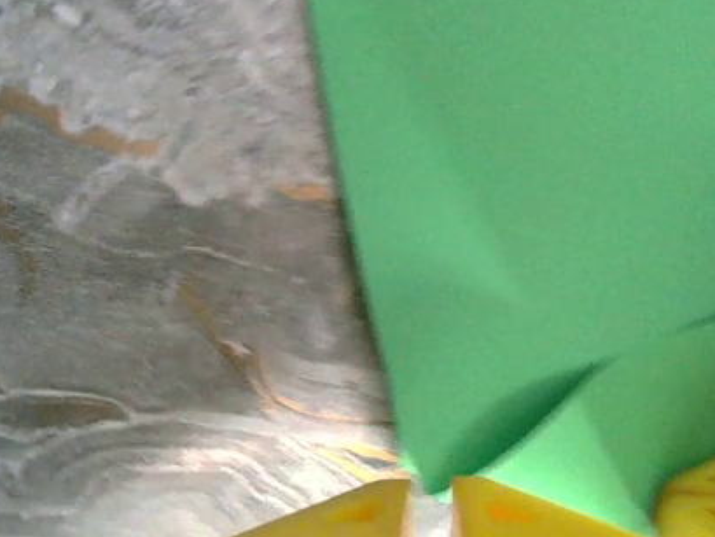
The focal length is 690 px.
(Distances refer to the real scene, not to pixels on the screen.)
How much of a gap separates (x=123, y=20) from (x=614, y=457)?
0.135 m

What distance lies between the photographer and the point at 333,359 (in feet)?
0.363

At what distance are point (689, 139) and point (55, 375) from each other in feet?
0.402

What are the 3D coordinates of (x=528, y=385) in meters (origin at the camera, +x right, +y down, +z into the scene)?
(0.034, 0.023, 0.134)

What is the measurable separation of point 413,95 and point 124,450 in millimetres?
66

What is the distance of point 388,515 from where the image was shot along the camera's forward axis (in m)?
0.078

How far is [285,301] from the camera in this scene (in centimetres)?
10.4

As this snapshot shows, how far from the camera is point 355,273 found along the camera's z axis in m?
0.108

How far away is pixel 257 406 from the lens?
107 millimetres

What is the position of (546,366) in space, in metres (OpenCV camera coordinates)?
(0.038, 0.020, 0.135)

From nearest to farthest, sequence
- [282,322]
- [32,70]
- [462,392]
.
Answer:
1. [32,70]
2. [282,322]
3. [462,392]

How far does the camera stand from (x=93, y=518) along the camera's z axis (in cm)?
10.0

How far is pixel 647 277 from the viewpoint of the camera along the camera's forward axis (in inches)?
5.58

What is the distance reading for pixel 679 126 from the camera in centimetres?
13.3

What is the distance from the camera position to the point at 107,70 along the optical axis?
0.084 m

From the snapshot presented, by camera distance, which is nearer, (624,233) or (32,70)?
(32,70)

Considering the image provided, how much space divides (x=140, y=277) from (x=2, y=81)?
2.8 centimetres

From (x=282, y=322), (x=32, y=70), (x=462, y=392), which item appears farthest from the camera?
(x=462, y=392)

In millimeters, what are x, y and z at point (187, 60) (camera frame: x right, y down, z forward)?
(-21, -26, 87)

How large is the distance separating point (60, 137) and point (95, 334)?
2.6cm

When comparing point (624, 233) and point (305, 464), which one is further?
point (624, 233)
